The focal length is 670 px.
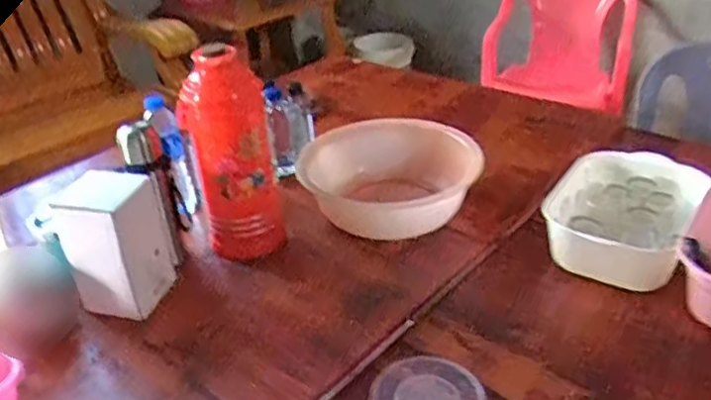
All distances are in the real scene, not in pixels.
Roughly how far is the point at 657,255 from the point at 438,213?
0.35 meters

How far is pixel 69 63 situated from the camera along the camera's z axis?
244.8cm

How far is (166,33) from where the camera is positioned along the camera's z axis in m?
2.01

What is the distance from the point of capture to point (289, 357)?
35.95 inches

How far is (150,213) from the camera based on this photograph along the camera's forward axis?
1012mm

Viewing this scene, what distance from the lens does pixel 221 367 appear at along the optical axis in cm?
92.0

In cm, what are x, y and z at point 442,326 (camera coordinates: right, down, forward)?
(12.7, 18.5, 98.1)

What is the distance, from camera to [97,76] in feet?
8.16

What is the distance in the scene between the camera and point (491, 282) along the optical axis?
3.644 ft

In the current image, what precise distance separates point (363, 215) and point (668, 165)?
1.658 feet

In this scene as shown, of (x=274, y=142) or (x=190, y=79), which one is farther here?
(x=274, y=142)

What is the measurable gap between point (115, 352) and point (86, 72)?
70.10 inches

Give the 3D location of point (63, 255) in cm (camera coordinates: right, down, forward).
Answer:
(-43.9, 8.4, 100.7)

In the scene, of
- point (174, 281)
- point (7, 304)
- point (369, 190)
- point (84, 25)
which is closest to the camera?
point (7, 304)

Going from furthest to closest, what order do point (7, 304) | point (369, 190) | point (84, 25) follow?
point (84, 25) > point (369, 190) > point (7, 304)

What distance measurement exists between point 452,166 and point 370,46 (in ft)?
4.88

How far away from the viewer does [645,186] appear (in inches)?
44.84

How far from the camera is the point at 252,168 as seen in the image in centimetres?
105.8

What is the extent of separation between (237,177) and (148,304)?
23.7 cm

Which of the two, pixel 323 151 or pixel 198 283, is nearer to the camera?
pixel 198 283

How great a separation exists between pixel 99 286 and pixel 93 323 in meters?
0.06

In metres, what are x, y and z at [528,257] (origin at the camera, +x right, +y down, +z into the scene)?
(0.273, 0.092, 1.056)

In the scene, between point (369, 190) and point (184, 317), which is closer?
point (184, 317)
